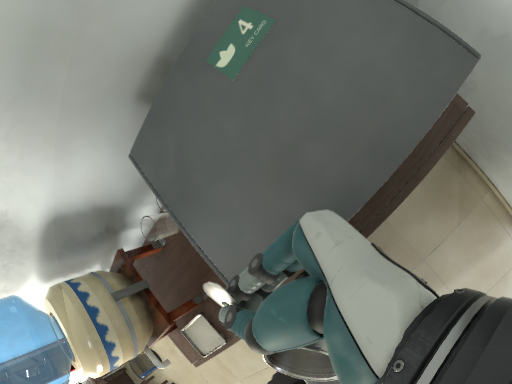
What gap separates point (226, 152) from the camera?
0.941 ft

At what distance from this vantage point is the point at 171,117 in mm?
324

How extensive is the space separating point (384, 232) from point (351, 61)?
1125 millimetres

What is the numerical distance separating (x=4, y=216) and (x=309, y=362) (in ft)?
1.743

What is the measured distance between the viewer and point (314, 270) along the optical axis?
0.340ft

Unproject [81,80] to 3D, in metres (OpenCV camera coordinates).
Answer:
(-0.250, -0.160, 0.287)

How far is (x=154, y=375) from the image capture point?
2.395 m

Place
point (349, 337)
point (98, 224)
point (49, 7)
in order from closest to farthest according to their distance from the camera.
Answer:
point (349, 337)
point (49, 7)
point (98, 224)

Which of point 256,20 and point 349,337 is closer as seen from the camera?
point 349,337

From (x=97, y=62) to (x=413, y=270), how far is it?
1.409m

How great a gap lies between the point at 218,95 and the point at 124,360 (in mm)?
601

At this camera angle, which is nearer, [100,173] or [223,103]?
[223,103]

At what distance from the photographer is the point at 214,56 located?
28.1 centimetres

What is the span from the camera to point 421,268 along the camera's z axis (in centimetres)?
106.0

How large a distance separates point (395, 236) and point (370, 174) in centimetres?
109.6

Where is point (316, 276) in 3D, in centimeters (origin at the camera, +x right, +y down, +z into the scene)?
(2.5, 3.5, 10.1)

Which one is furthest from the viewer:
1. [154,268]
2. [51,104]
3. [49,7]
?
[154,268]

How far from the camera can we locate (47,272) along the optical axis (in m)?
0.492

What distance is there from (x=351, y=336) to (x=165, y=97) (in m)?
0.350

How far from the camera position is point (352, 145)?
0.221 metres

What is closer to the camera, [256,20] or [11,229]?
[256,20]

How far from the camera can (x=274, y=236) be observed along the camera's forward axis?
0.881 feet

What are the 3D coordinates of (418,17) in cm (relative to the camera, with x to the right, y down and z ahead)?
(15.4, -16.5, 17.0)
